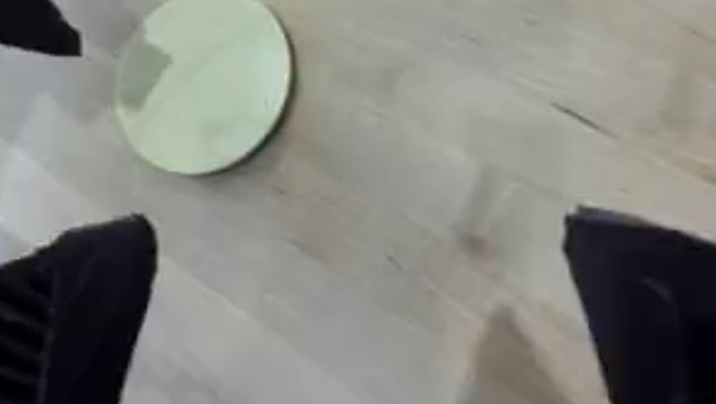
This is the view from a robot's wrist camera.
| straight-line distance point [506, 62] to point [702, 126] (cm) | 10.4 |
| range to point [572, 130] (cm) | 46.0 |
| spatial distance point [378, 344] to point [437, 221] (cm) | 7.1 |
| measured depth of point [413, 170] (cm) | 48.4 |
